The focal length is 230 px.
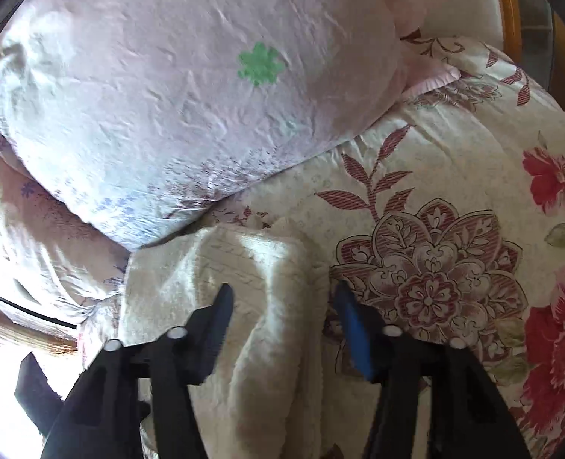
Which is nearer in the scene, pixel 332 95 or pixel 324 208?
pixel 332 95

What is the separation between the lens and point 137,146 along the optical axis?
14.1cm

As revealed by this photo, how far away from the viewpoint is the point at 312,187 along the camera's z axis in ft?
0.607

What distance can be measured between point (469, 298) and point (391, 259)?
2.40 inches

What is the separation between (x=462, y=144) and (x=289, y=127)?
0.139m

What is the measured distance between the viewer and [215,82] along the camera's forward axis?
11.1 cm

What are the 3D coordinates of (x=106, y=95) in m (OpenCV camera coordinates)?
(-0.112, -0.085, 0.097)

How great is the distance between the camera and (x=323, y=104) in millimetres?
149

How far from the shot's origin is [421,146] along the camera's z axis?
0.151 m

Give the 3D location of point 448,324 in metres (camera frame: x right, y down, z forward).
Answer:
(0.101, 0.058, 0.106)

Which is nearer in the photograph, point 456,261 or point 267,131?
point 456,261

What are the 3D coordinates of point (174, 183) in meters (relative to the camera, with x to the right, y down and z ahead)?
(-0.098, -0.042, 0.193)

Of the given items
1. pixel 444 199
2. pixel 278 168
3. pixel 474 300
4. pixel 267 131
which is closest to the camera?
pixel 474 300

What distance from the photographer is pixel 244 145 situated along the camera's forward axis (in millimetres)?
170

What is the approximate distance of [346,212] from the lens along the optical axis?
164mm

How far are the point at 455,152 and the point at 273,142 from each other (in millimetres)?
145

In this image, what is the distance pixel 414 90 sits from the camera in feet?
0.540

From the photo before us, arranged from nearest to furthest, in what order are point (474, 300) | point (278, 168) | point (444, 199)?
1. point (474, 300)
2. point (444, 199)
3. point (278, 168)

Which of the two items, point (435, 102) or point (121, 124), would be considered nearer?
point (121, 124)

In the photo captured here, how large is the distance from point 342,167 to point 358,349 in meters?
0.142

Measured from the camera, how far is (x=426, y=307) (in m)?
0.117

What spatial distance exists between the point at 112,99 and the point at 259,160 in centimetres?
12.8

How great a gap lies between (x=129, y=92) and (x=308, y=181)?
0.152 meters
